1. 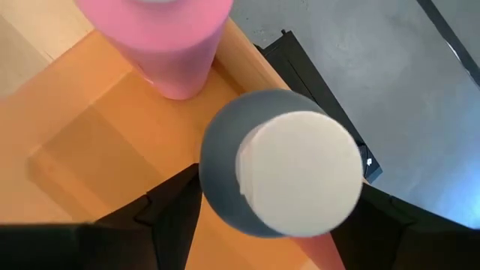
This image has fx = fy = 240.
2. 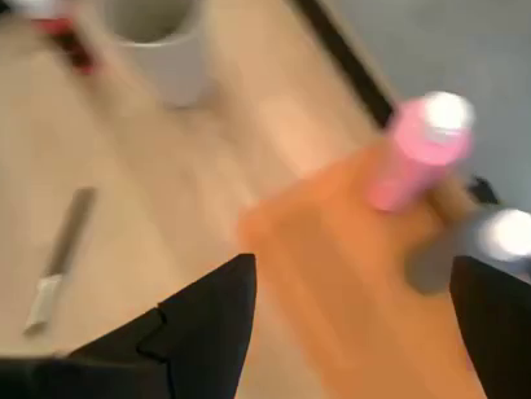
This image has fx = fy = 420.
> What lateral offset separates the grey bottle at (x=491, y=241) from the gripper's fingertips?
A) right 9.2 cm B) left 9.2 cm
A)
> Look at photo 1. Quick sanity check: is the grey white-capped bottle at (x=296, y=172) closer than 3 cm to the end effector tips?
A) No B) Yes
A)
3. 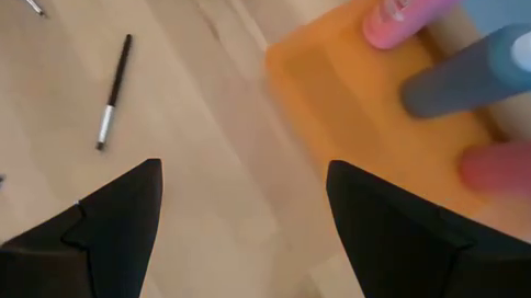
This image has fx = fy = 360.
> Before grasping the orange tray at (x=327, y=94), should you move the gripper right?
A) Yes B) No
A)
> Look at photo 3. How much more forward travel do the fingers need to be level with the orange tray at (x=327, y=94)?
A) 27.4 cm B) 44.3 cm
A)
